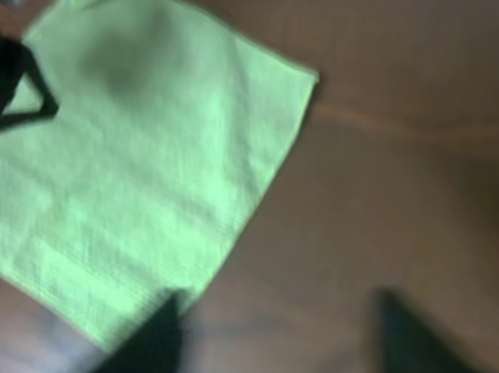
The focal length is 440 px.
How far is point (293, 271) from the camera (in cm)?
37.0
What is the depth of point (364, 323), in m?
0.35
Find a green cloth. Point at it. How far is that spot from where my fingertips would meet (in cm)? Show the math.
Where the fingertips would meet: at (274, 320), depth ≈ 9.5 cm
Green cloth: at (97, 201), depth ≈ 39.2 cm
Forward = object depth − fingertip depth = 39.2 − 9.5 = 29.7 cm
Right of the fingertips ≈ -15.9 cm
Down from the fingertips ≈ 0.3 cm
Total distance = √(forward² + right² + down²) = √(29.7² + (-15.9)² + 0.3²) = 33.7 cm
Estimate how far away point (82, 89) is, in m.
0.43
